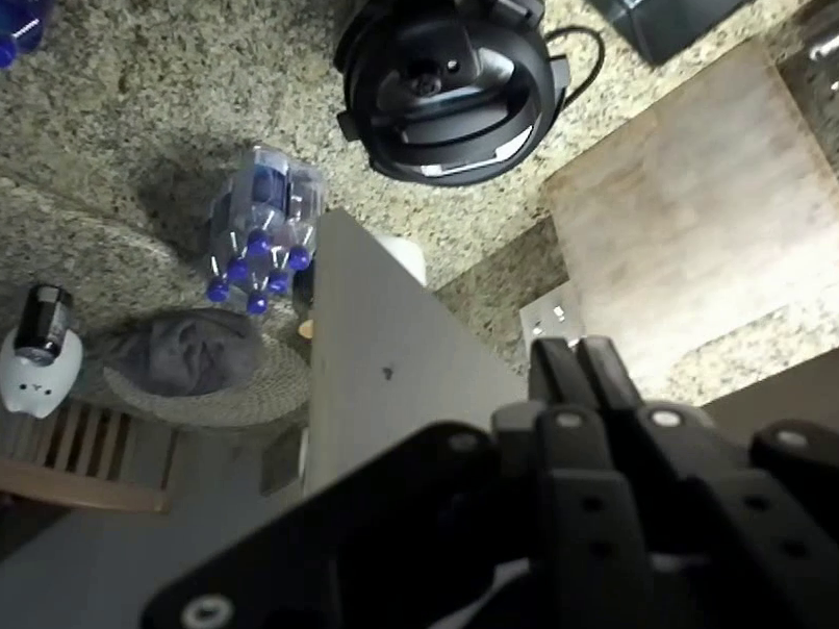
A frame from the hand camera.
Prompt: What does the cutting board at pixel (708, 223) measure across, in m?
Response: 0.362 m

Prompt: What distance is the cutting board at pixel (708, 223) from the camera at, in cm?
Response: 100.5 cm

